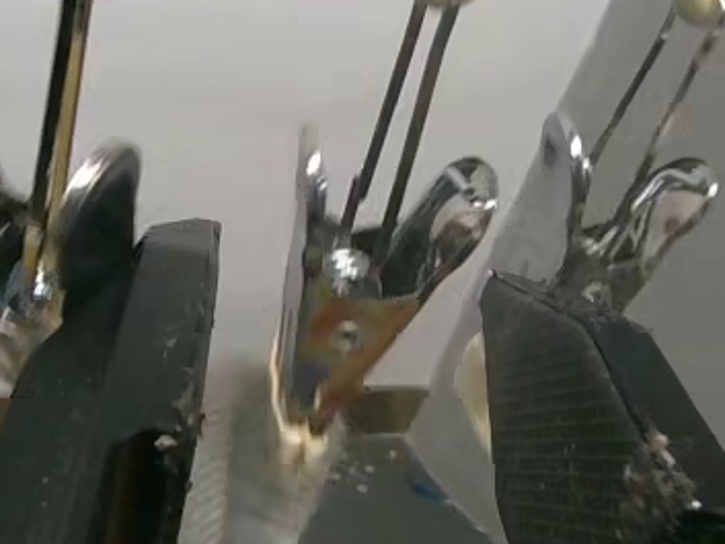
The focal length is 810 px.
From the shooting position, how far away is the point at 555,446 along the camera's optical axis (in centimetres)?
8.3

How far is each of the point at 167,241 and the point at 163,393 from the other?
0.084 ft

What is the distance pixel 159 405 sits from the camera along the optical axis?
0.07 m

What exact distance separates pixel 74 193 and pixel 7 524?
35 millimetres

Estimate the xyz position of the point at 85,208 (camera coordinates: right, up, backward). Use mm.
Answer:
(-29, 7, -82)

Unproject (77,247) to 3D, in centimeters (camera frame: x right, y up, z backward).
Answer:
(-2.9, 0.2, -8.1)

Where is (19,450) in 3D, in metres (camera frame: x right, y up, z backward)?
(-0.027, -0.014, -0.063)

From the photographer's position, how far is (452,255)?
121 mm

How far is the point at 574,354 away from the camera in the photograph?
0.08 metres

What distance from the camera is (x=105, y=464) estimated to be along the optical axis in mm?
63

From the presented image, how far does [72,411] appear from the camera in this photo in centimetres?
6.5

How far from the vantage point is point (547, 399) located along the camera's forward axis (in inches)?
3.41

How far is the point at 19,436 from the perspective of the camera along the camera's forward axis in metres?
0.06

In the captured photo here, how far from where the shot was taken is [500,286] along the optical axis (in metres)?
0.11

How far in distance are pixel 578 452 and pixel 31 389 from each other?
50 millimetres
